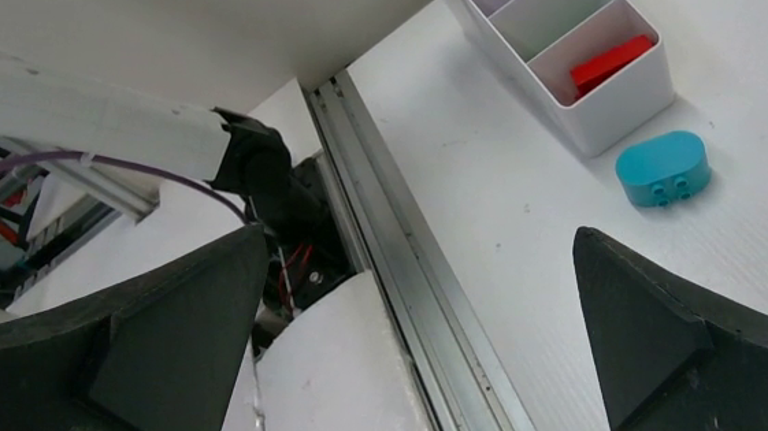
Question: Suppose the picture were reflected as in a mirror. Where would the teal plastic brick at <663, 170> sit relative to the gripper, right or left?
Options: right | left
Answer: left

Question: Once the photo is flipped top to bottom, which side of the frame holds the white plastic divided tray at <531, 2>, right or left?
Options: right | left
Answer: right

